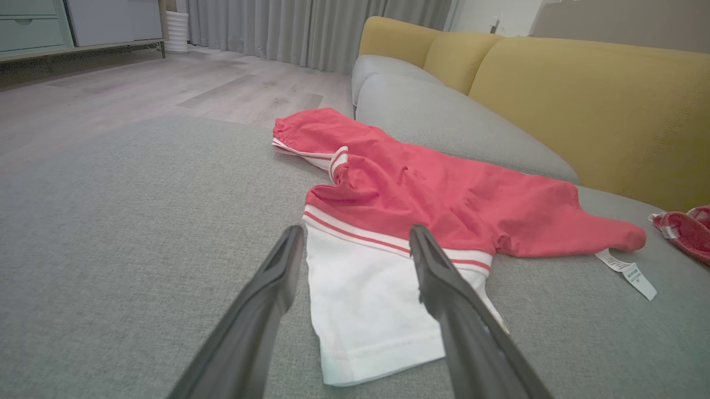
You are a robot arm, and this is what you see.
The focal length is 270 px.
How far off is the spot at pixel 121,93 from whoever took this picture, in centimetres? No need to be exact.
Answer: 146 cm, roughly.
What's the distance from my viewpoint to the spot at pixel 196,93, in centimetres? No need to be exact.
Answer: Roughly 168 cm.
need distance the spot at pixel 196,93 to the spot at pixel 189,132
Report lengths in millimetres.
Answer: roughly 1653 mm
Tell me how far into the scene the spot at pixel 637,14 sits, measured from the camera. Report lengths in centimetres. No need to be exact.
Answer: 93 cm.
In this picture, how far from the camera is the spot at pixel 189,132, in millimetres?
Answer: 370 mm, roughly.
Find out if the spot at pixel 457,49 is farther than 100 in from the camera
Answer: No
